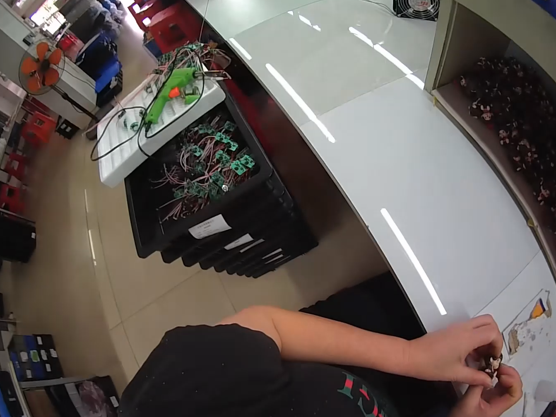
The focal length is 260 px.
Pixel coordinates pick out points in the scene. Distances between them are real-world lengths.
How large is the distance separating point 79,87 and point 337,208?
2.32m

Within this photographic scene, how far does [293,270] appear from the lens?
3.415ft

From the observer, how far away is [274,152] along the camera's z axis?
1147 millimetres

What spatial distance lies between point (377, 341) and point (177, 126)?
20.82 inches

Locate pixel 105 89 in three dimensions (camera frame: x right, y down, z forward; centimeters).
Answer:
(-166.5, -118.3, 184.7)

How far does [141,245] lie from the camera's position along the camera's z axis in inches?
17.68

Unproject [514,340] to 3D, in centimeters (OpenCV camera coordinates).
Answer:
(34.3, 18.2, 20.5)

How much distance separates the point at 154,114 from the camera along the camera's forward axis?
0.48 meters

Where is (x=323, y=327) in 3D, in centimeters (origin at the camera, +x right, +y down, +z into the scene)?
(5.5, 14.6, 28.7)

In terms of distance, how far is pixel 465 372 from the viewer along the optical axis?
18.4cm

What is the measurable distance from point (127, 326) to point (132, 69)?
2.20 metres

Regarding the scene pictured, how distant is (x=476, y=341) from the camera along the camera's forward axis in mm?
185

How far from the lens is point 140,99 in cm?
55.8

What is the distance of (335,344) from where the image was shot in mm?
265

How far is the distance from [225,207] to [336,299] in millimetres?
277

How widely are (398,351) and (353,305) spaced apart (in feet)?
0.58

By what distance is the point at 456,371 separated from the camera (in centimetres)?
19.0
